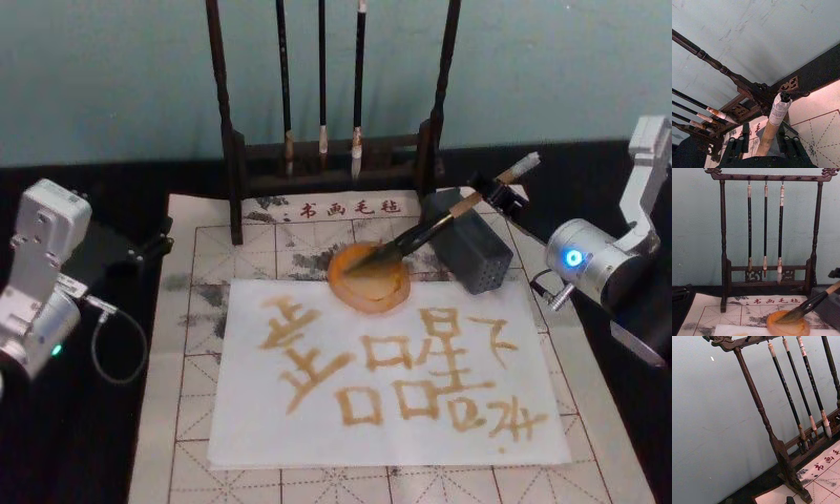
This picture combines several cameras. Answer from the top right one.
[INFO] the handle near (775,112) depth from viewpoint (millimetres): 124
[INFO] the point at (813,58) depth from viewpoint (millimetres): 327
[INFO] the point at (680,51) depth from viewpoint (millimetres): 347
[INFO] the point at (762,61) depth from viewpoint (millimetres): 348
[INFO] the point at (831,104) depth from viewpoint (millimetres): 226
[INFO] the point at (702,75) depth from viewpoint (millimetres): 405
